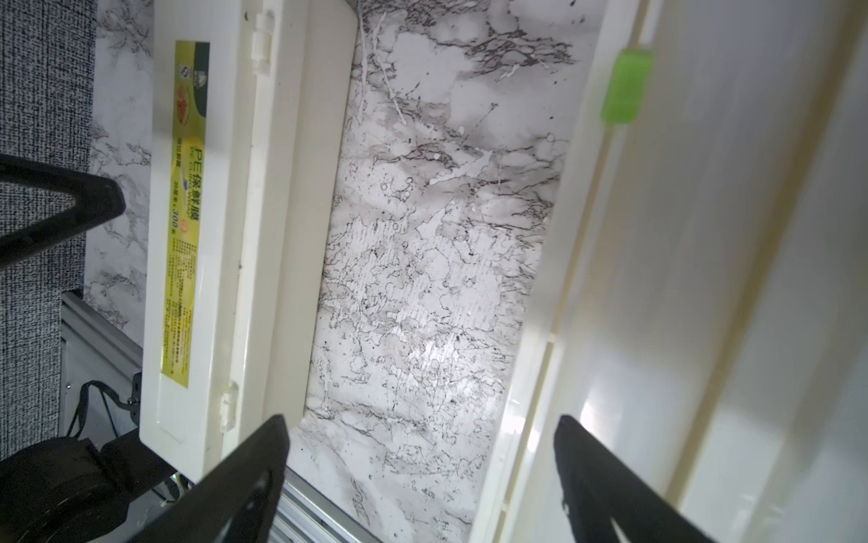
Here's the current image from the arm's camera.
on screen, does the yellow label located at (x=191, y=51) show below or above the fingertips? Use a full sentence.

In the image, the yellow label located at (x=191, y=51) is above the fingertips.

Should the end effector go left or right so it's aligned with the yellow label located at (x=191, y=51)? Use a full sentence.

Relative to my fingers, the yellow label is on my left.

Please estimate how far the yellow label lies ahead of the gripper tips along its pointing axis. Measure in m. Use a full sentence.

To be level with the yellow label, the gripper must still advance 0.149 meters.

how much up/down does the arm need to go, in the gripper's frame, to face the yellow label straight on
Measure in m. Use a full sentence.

Aligning the fingers with the yellow label, as seen in the wrist camera, takes a vertical move of 0.113 meters up.

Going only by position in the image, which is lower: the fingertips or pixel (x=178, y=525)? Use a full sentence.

Pixel (x=178, y=525) is lower in the image.

